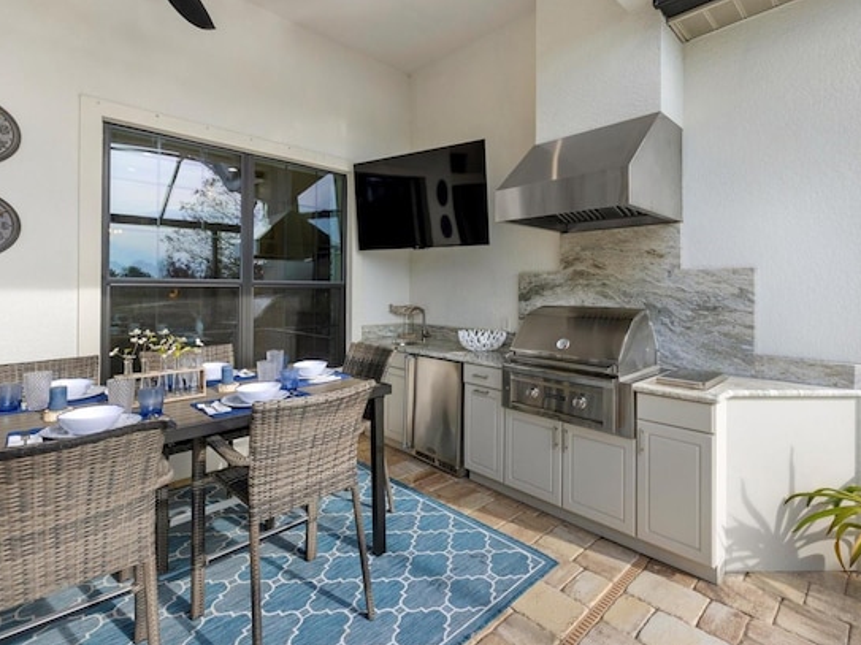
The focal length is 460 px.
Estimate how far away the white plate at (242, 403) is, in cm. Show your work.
Endpoints: (219, 400), (287, 398)
True size ≈ 29.1 cm
Size in the image = sqrt((287 - 219)^2 + (400 - 398)^2) = 68 px
Depth = focal length * true size / size in the image = 460 * 29.1 / 68 = 196.9 cm
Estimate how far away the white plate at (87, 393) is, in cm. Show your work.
Endpoints: (67, 396), (105, 389)
True size ≈ 17.5 cm
Size in the image = sqrt((105 - 67)^2 + (396 - 389)^2) = 39 px
Depth = focal length * true size / size in the image = 460 * 17.5 / 39 = 206.4 cm
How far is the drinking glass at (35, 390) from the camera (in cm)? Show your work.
Endpoints: (37, 370), (37, 411)
True size ≈ 16.7 cm
Size in the image = 411 - 370 = 41 px
Depth = focal length * true size / size in the image = 460 * 16.7 / 41 = 187.4 cm
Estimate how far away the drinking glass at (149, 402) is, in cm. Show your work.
Endpoints: (150, 386), (150, 418)
True size ≈ 12.7 cm
Size in the image = 418 - 386 = 32 px
Depth = focal length * true size / size in the image = 460 * 12.7 / 32 = 182.6 cm
